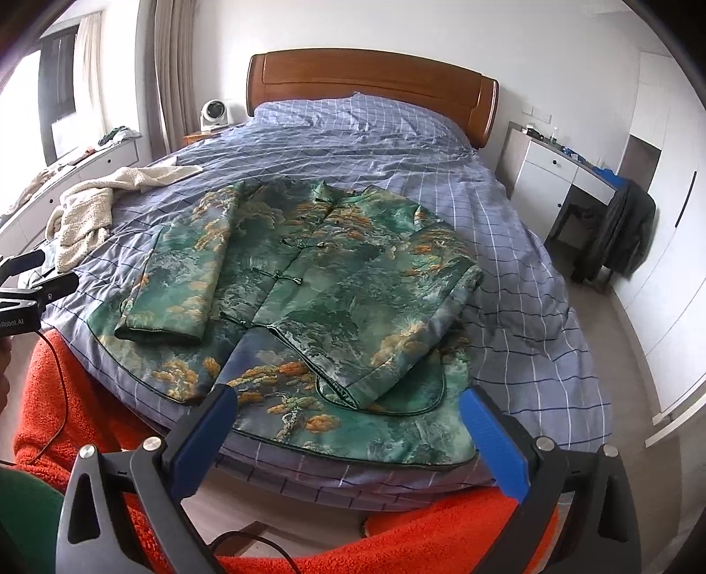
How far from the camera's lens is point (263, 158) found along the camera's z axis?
33.54 inches

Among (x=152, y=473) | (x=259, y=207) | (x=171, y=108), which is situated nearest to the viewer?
(x=152, y=473)

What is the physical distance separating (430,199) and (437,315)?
515 mm

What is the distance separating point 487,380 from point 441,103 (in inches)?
73.84

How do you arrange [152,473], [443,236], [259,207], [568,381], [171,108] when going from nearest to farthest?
[152,473], [568,381], [443,236], [259,207], [171,108]

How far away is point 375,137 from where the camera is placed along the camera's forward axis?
1226mm

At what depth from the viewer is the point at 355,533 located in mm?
543

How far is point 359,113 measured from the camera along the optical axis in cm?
131.3

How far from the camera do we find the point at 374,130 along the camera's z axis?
1284 millimetres

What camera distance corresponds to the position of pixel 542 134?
1364mm

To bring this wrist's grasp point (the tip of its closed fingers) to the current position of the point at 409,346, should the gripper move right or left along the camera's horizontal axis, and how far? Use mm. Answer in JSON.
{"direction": "right", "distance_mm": 66}

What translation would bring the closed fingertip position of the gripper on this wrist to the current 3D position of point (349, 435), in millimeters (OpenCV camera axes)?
(1, 87, 109)

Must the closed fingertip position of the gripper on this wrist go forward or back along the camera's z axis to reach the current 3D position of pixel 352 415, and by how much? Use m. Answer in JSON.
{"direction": "forward", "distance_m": 0.127}

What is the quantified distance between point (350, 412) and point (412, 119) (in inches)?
63.80

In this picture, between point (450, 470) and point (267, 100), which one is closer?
point (450, 470)

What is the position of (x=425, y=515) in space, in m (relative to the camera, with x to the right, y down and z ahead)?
(0.104, 0.280, 0.273)

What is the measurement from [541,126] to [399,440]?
2.349 m

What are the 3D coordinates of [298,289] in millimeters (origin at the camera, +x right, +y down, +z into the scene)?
(-69, -23, 374)

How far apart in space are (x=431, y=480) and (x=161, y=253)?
51.2cm

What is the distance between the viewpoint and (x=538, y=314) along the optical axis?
0.406 m

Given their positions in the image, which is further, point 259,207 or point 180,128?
point 180,128

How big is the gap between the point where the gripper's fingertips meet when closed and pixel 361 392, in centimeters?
12.6

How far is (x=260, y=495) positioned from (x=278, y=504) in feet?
0.187

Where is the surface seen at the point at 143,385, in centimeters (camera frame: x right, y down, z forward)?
(-27.2, 10.7, 27.5)

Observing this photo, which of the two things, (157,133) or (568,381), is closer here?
(568,381)

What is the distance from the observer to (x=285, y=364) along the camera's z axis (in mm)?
288

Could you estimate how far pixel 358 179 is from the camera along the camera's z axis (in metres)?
0.753
